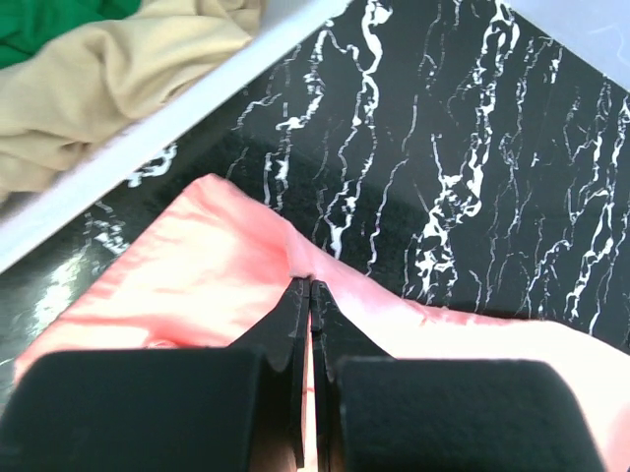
[INFO] 3D distance between the point at (39, 91) and the point at (259, 333): 17.7 centimeters
[INFO] range to the point at (286, 155): 30.7 centimeters
[INFO] nearest to cam (the point at (259, 333)|the point at (562, 163)): the point at (259, 333)
